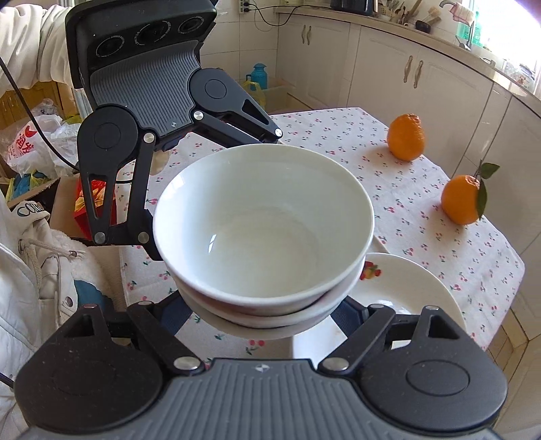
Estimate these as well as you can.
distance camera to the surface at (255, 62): 164 cm
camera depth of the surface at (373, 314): 8 cm
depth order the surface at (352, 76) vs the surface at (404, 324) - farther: the surface at (352, 76)
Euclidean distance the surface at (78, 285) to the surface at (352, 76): 148 cm
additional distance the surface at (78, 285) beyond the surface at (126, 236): 14 cm
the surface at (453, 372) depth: 4 cm
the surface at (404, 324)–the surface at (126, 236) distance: 15 cm
